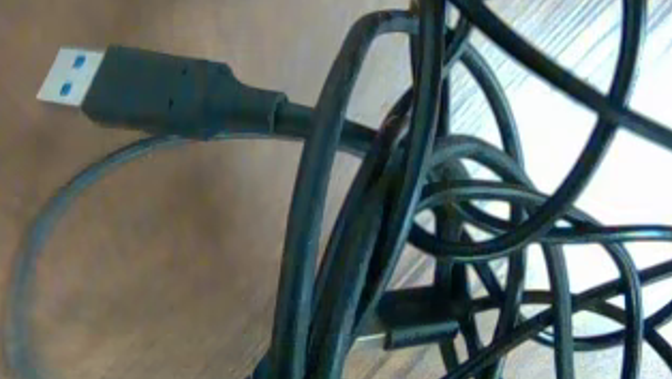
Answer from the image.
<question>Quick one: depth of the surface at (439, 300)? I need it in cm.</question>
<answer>15.9 centimeters.</answer>
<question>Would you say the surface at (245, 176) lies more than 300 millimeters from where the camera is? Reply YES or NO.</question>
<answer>NO</answer>
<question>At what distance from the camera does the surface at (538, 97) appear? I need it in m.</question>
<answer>Maybe 0.233 meters.</answer>
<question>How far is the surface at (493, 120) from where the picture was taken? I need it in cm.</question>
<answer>The depth is 22.5 centimeters.</answer>
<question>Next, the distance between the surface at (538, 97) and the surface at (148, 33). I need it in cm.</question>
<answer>They're about 12.8 centimeters apart.</answer>
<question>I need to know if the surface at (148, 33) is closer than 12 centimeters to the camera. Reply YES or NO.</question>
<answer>NO</answer>
